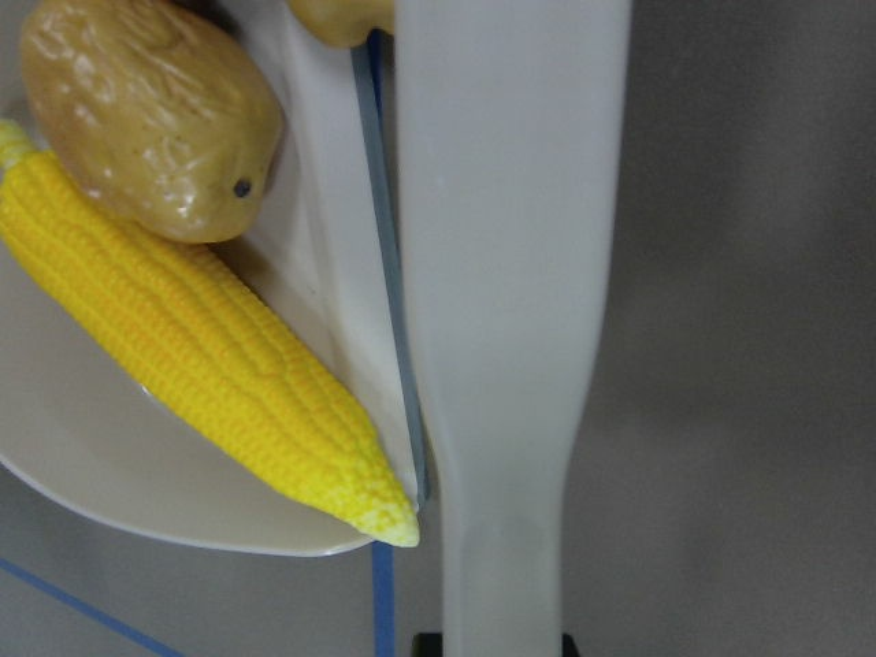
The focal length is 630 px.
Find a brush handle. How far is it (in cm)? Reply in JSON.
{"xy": [509, 88], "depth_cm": 8.8}
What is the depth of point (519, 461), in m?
0.108
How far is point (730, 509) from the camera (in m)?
0.181
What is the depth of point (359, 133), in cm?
19.6
